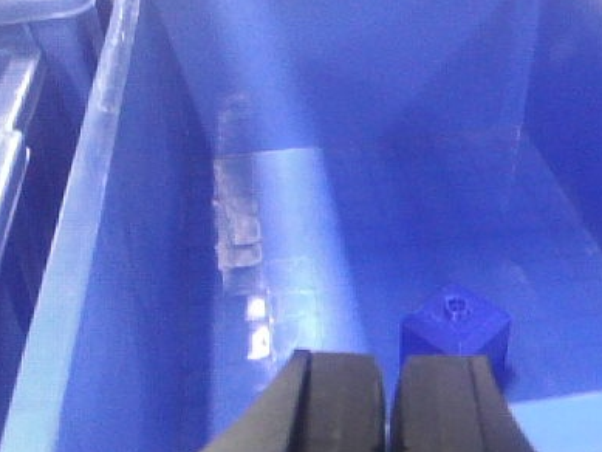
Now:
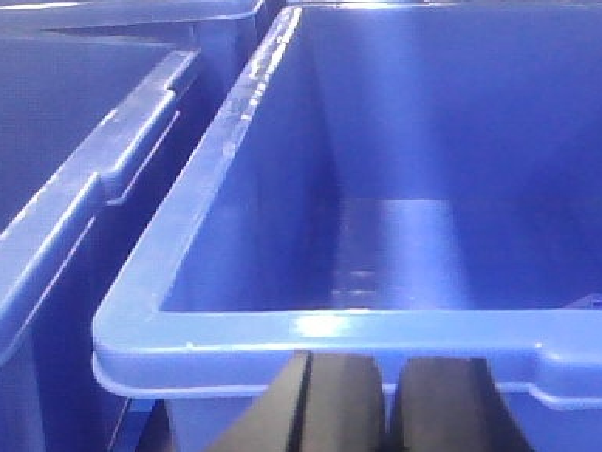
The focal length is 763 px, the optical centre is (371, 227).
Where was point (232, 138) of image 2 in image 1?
[92, 209]
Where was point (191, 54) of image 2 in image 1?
[31, 65]
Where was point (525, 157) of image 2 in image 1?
[389, 101]
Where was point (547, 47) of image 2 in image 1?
out of view
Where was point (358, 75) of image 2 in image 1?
[213, 37]
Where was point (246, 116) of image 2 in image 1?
[103, 171]
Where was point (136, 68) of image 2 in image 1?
out of view
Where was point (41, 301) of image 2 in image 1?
out of view
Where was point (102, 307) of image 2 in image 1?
out of view
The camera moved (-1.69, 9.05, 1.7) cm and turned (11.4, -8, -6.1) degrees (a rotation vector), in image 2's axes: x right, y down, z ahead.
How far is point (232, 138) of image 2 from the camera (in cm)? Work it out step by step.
Match in image 1: (92, 209)
Lens distortion: small
With the camera's turn undone = (92, 209) rotated by (-11.4, 8, 6.1) degrees = (201, 336)
Parallax in y = 336 - 138 = 198 px
Pixels from centre = 336 - 227 = 109 px
Depth = (focal length * move down - pixels from centre * move ahead) / parallax = (763 * 9.05 - 109 * 1.7) / 198 = (6905.15 - 185.3) / 198 = 6719.85 / 198 = 33.9 cm
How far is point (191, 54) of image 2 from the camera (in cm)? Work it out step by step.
Match in image 1: (31, 65)
Lens distortion: small
With the camera's turn undone = (31, 65) rotated by (-11.4, 8, 6.1) degrees = (168, 196)
Parallax in y = 196 - 54 = 142 px
Pixels from centre = 196 - 227 = -31 px
Depth = (focal length * move down - pixels from centre * move ahead) / parallax = (763 * 9.05 - (-31) * 1.7) / 142 = (6905.15 - (-52.7)) / 142 = 6957.85 / 142 = 49.0 cm
